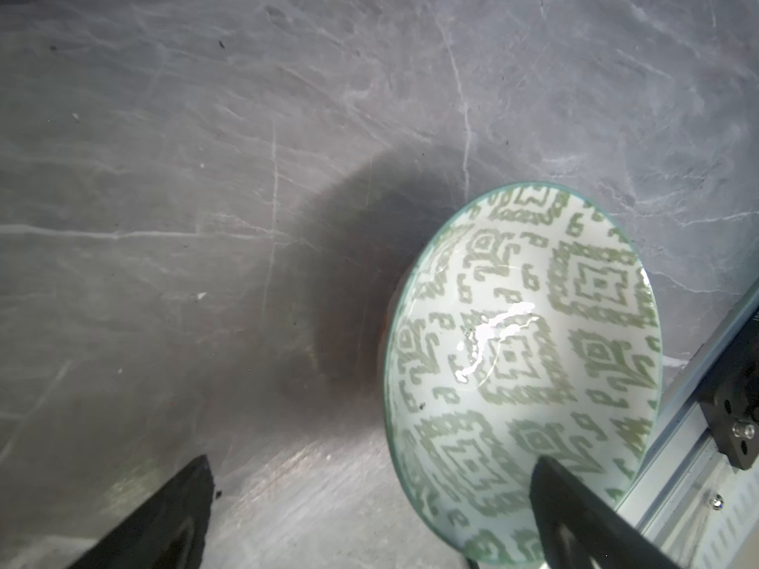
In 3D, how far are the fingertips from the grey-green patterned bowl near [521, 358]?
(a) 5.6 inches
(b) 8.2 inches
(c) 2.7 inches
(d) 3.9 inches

d

